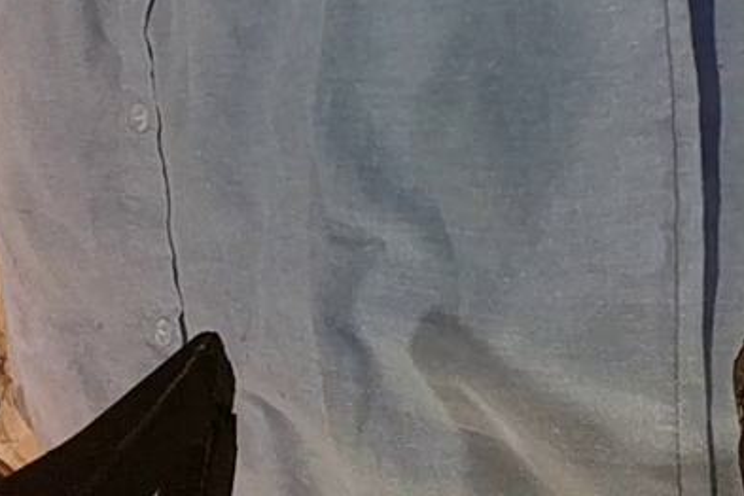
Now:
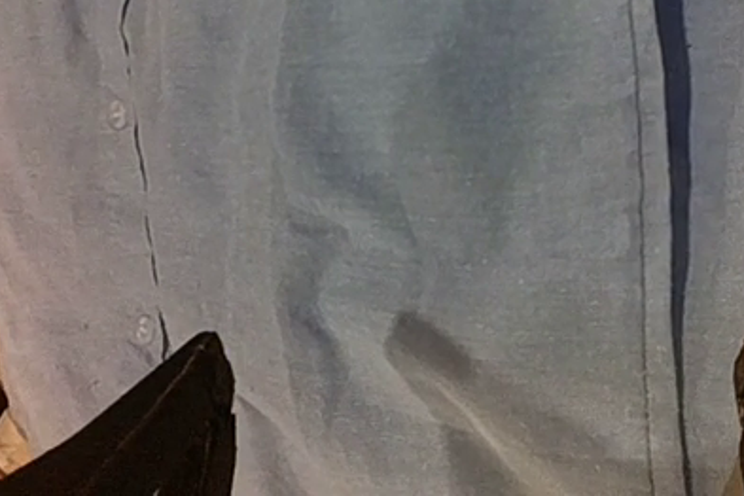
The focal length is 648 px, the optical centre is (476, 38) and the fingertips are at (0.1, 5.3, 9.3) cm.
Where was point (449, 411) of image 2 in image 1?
[481, 419]
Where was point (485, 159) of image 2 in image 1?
[524, 176]
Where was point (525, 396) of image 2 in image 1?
[560, 404]
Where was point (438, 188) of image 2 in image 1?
[477, 203]
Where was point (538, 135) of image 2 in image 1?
[576, 153]
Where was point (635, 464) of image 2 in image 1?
[665, 469]
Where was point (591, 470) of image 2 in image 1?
[622, 474]
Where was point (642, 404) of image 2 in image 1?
[673, 412]
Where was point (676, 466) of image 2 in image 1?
[704, 472]
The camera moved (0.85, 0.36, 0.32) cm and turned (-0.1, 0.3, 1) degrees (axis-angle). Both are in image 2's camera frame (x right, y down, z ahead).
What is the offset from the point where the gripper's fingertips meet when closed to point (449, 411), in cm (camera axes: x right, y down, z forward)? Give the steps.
Same point in image 1: (481, 419)
Lens distortion: too large to triangulate
Depth ≈ 14.9 cm
Right of the camera ≈ -0.7 cm
Down from the camera ≈ 9.7 cm
From the fingertips = (right, down, depth) − fingertips = (-0.7, 9.7, 14.9) − (0.1, 5.3, 9.3) = (-0.8, 4.4, 5.6) cm
Would the fingertips close on that exact spot? no
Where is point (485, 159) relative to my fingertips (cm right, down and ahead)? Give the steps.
Same point in image 1: (524, 176)
Lens distortion: small
With the camera's turn undone = (524, 176) rotated by (0.1, -0.3, -1) degrees = (523, 174)
Parallax in x = 523 − 485 = 38 px
Pixels from centre = 523 − 476 = 47 px
Depth = (focal length × move right − pixels from centre × move ahead) / parallax = (648 × 0.85 − 47 × 0.32) / 38 = (550.8 − 15.04) / 38 = 535.76 / 38 = 14.1 cm
Right of the camera = (x − centre x) × depth / focal length = (485 − 476) × 14.1 / 648 = 0.2 cm
Down from the camera = (y − centre y) × depth / focal length = (159 − 38) × 14.1 / 648 = 2.6 cm
From the fingertips = (right, down, depth) − fingertips = (0.2, 2.6, 14.1) − (0.1, 5.3, 9.3) = (0.1, -2.7, 4.8) cm
Would the fingertips close on that exact spot? no
